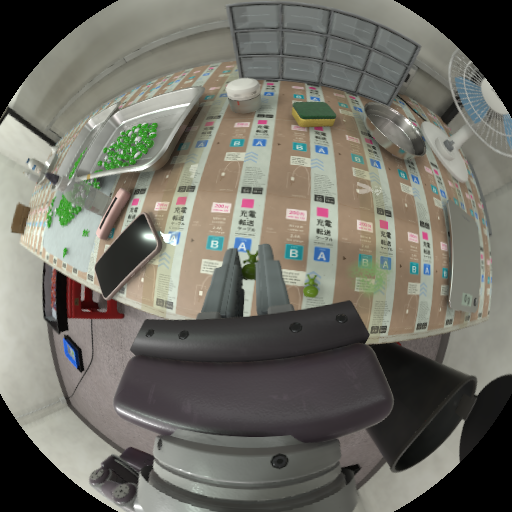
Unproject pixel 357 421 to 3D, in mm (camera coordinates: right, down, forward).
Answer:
(26, 42, 25)

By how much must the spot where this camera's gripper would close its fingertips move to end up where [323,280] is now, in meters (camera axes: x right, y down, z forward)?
(0.089, 0.027, 0.051)

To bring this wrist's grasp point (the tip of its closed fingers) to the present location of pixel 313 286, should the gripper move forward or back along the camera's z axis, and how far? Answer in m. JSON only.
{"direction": "forward", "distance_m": 0.040}

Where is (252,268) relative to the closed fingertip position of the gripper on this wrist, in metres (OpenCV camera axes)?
(0.002, 0.007, -0.008)

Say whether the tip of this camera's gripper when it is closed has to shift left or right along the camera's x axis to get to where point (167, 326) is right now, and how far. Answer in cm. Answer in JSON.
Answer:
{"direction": "left", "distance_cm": 3.3}

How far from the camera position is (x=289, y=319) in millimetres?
62

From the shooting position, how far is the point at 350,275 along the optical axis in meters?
0.202

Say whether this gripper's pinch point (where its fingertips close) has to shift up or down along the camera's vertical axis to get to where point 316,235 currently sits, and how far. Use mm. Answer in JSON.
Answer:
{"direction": "up", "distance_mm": 30}

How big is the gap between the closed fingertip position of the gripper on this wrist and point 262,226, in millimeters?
79

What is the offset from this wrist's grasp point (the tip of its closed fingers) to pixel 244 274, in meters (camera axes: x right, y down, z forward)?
(-0.005, 0.012, -0.006)

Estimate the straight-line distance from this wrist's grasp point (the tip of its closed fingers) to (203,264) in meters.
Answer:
0.091

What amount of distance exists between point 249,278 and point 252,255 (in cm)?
2.1

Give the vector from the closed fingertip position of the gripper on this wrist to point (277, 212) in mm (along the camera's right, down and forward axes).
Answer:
(33, -60, 68)

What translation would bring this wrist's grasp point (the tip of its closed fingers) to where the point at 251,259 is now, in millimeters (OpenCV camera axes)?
(1, 0, 0)

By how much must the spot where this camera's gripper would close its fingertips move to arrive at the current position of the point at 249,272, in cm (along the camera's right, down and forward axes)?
(0.0, 1.0, -0.8)

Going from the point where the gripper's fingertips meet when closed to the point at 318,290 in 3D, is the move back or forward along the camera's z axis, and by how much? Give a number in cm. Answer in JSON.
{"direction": "forward", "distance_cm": 5.0}

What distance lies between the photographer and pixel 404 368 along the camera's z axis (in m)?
0.228

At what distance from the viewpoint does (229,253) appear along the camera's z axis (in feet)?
0.451
